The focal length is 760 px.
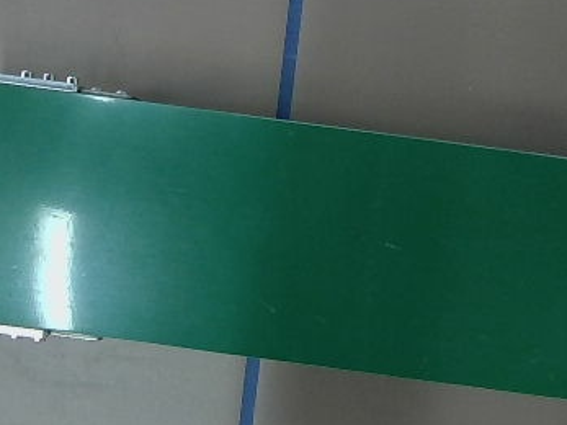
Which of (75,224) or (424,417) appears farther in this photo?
(424,417)

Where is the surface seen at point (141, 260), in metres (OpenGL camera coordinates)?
(-0.088, -0.030, -0.463)

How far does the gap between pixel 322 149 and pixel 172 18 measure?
0.156 meters

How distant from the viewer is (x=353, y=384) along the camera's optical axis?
547 mm

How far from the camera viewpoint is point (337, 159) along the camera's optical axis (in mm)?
463

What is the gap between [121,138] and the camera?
45.9cm

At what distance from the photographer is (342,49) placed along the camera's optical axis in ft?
1.751

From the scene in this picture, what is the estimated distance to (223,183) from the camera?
46.2 centimetres

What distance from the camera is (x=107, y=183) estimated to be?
0.460 meters

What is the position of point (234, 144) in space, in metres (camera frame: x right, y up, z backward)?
(-0.030, 0.042, -0.461)

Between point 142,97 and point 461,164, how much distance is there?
0.224 meters

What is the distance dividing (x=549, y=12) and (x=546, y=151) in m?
0.098

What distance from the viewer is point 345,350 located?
1.537ft

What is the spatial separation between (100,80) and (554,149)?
0.325 m

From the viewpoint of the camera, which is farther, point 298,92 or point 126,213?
point 298,92

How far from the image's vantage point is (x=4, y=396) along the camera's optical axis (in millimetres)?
538

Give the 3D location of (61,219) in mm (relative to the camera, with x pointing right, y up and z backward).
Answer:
(-137, -5, -460)

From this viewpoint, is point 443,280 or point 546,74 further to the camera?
point 546,74

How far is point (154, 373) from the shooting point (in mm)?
541

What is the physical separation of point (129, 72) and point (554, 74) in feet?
0.984

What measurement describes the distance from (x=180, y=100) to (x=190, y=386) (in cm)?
20.5
